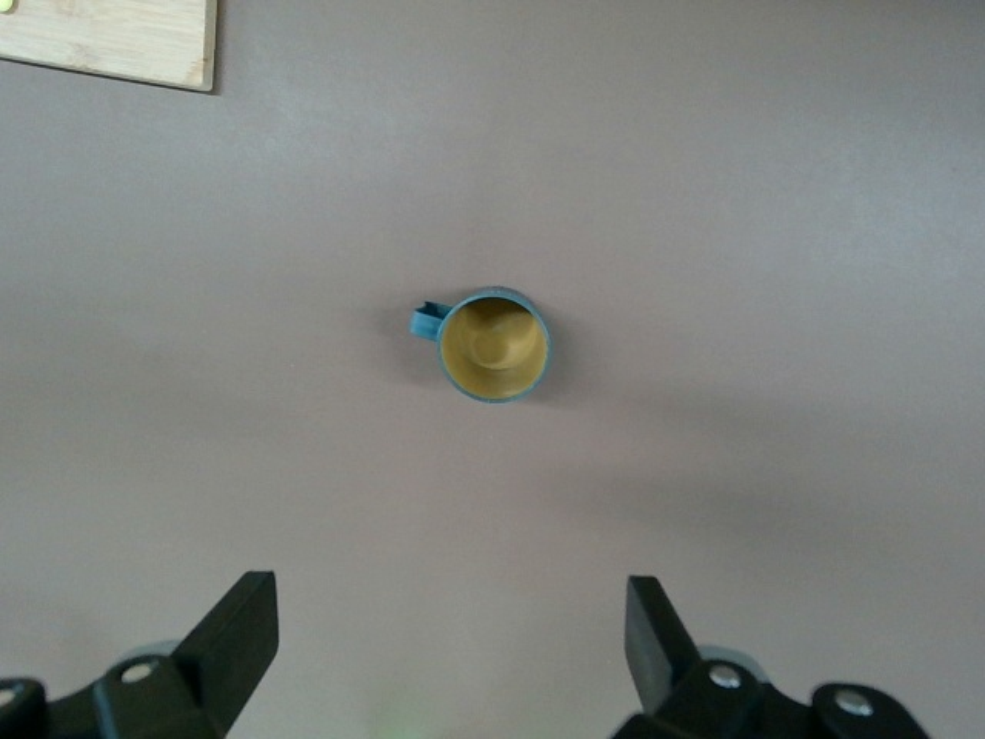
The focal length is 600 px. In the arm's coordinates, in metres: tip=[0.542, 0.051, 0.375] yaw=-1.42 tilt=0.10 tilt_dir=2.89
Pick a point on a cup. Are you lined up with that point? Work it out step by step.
Cup: at (494, 339)
Where the gripper would land: (495, 353)
Offset right in the picture ~ -0.001 m
Offset up in the picture ~ 0.012 m
Picture right, in the arm's axes = (cos(yaw), sin(yaw)) = (cos(-1.42), sin(-1.42)) = (0.150, -0.989)
Picture up, in the arm's axes = (-sin(yaw), cos(yaw)) = (0.989, 0.150)
Move = offset right * picture right + offset up * picture up = -0.001 * (0.150, -0.989) + 0.012 * (0.989, 0.150) = (0.012, 0.003) m
New position = tip + move = (0.542, 0.051) + (0.012, 0.003) = (0.554, 0.054) m
Length of the move = sqrt(0.012**2 + 0.003**2) = 0.012 m
Lined up (within 0.02 m)? 0.012 < 0.02, so yes
